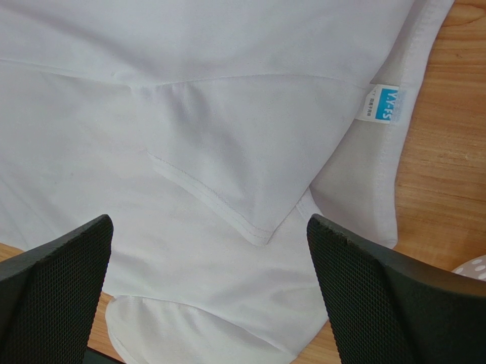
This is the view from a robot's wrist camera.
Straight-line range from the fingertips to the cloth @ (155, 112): 0.168 m.
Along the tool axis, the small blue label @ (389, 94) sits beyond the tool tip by 0.104 m.
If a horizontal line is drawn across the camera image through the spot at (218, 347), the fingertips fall above it.
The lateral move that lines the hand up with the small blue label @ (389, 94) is 0.120 m to the right.
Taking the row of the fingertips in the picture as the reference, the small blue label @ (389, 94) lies above it.
